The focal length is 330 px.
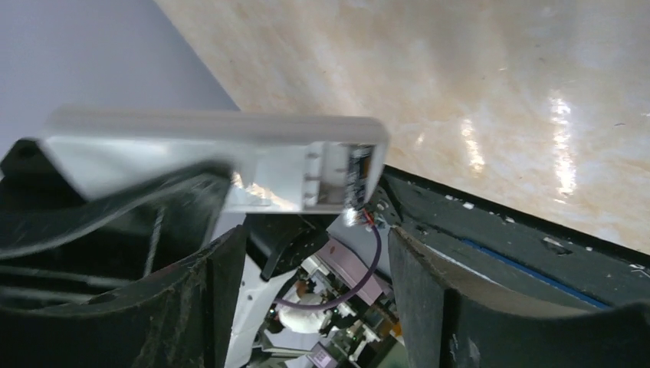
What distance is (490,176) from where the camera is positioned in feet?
0.731

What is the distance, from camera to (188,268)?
0.305ft

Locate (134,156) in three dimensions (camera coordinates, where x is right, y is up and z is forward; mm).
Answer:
(-73, 11, 126)

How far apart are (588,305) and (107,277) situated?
30.8 cm

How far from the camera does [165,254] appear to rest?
6.53 inches

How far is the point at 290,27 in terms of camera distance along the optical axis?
267 millimetres

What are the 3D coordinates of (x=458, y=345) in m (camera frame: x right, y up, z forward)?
(0.030, -0.035, 0.073)

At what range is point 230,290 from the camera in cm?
12.0

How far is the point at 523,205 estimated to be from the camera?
22.1 centimetres

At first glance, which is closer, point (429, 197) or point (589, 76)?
point (589, 76)

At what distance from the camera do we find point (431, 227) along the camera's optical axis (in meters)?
0.342

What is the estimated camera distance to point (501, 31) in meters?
0.142

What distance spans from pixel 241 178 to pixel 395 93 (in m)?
0.139

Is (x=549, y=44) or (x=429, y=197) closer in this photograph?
(x=549, y=44)

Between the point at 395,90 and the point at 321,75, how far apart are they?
0.277 feet

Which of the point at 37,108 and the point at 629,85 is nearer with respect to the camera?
the point at 629,85

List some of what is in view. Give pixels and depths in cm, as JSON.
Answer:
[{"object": "remote control", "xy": [229, 153], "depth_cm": 12.8}]

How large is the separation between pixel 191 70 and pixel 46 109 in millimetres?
220
